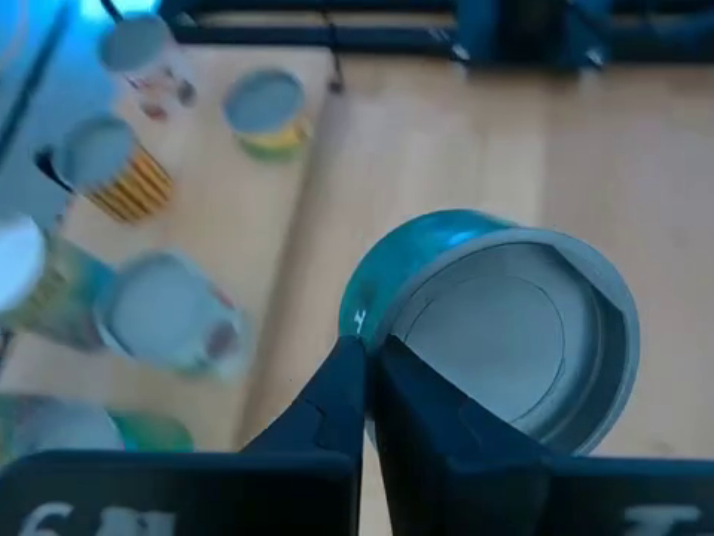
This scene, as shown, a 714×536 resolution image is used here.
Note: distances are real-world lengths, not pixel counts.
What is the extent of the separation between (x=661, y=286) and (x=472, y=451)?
35.9cm

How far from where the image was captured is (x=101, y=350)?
34.4cm

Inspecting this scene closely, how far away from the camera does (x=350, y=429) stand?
0.064 meters

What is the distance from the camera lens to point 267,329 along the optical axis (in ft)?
1.244

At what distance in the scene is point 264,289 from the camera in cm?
34.4

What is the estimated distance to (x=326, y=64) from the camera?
413 millimetres

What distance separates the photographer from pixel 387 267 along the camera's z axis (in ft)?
0.364

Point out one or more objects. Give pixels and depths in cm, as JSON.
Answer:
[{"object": "teal can", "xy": [493, 334], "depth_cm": 12.1}]

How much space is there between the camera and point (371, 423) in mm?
95

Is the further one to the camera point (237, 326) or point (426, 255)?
point (237, 326)

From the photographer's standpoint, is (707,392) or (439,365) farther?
(707,392)

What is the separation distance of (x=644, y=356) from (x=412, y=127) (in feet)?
0.828

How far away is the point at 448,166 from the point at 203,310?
0.247m

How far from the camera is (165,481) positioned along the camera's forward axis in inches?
1.33

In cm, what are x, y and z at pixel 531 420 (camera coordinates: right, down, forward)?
(4.5, 4.0, 12.8)

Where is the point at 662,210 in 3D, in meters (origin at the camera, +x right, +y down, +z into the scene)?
(0.228, -0.043, 0.376)

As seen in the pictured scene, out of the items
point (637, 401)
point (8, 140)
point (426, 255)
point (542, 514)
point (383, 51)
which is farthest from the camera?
point (8, 140)

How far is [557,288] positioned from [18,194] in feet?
6.094
